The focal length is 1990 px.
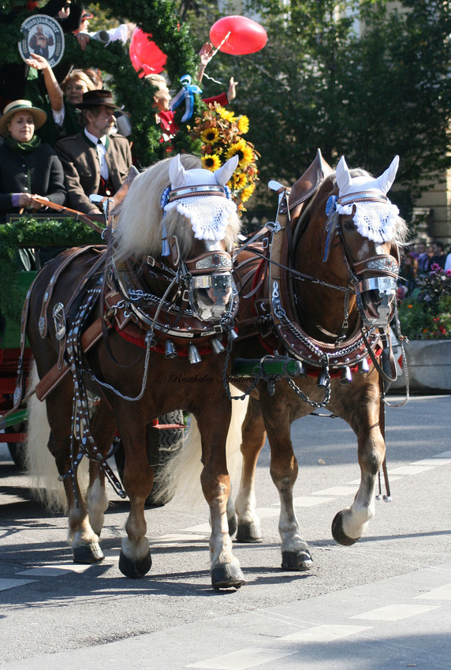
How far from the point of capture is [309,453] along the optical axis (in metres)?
18.4

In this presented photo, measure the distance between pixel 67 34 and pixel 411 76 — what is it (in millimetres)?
29695

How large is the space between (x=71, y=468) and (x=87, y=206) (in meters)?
3.05

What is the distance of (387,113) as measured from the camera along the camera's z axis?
145 feet

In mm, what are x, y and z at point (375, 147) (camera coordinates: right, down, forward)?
(3422, -4257, 45384)

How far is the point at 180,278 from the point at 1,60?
17.7ft

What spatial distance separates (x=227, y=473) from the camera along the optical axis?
10512mm

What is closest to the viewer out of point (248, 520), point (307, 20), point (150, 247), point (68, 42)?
point (150, 247)

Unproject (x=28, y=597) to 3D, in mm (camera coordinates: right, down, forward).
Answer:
(-1014, 1353, 10301)

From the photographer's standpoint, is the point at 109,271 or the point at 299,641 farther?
the point at 109,271

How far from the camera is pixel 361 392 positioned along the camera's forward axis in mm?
11015

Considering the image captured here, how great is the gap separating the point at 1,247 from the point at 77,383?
2038 millimetres

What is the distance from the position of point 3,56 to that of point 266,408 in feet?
15.0

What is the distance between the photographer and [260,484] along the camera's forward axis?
1622 centimetres

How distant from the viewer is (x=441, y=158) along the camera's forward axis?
4789cm

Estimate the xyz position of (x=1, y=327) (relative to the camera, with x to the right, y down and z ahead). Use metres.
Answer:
(-1.59, -0.06, 14.16)

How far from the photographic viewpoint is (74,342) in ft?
37.2

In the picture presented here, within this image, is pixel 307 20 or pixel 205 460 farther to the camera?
pixel 307 20

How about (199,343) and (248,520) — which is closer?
(199,343)

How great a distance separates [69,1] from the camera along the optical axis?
15188 millimetres

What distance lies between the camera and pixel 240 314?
11750 millimetres

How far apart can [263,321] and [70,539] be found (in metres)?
1.97

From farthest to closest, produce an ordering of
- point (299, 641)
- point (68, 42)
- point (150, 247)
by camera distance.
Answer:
point (68, 42) → point (150, 247) → point (299, 641)
